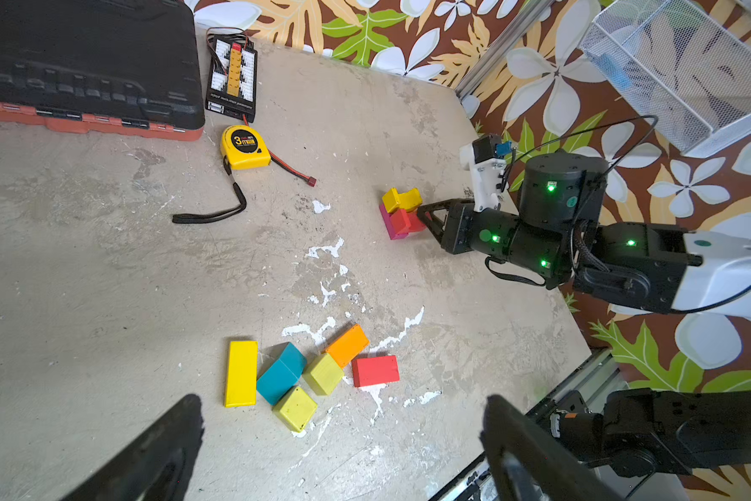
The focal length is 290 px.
Can you tell me whether the orange brick located at column 354, row 341 or the teal block located at column 278, row 380 is closer to the gripper's fingertips?
Options: the teal block | the orange brick
the teal block
Is the yellow brick located at column 241, row 380 within a 430 mm straight-line reach from the fingertips of the gripper?
Options: Yes | No
Yes
